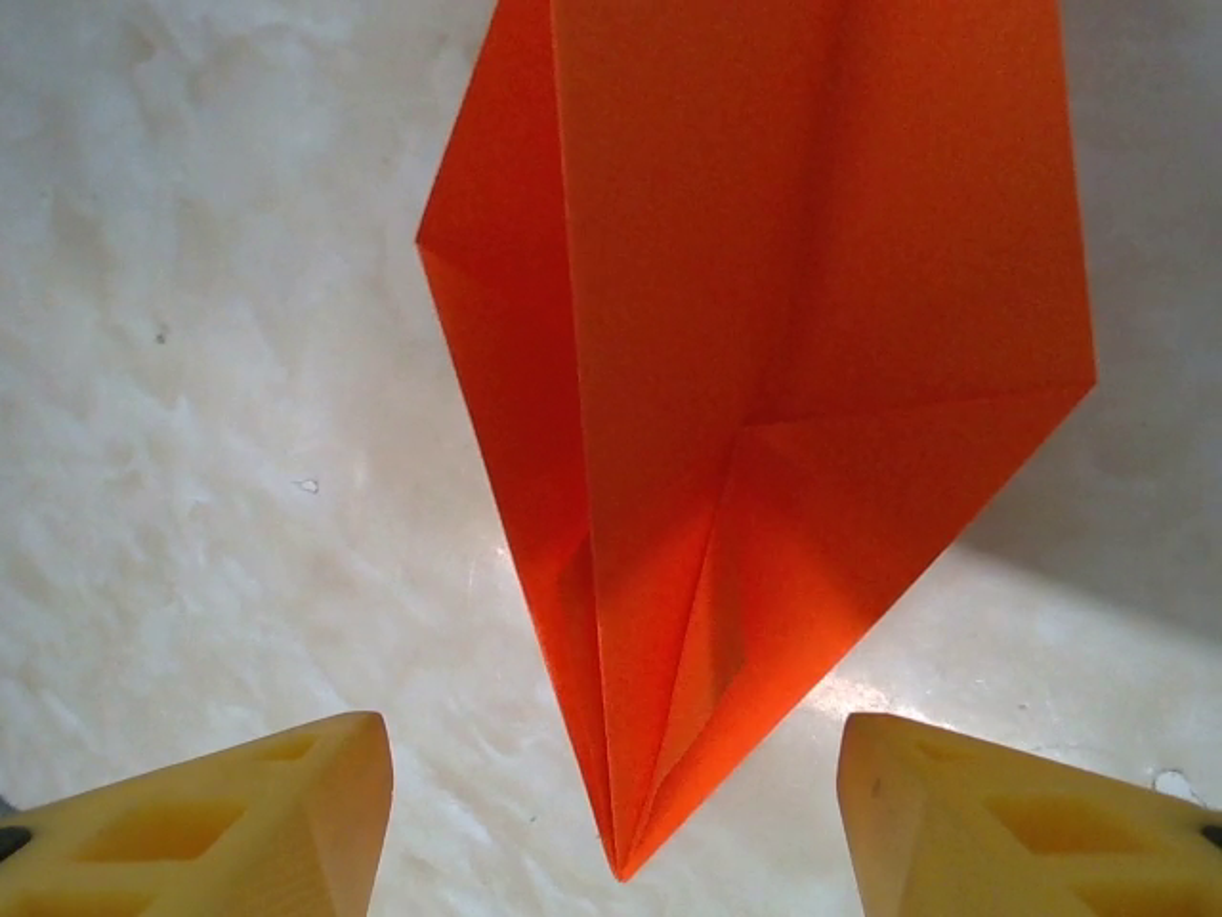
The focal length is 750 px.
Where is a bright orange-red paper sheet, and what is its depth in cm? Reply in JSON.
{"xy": [753, 249], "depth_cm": 10.0}
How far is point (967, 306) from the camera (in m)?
0.100
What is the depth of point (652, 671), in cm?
12.4
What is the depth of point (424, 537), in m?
0.168
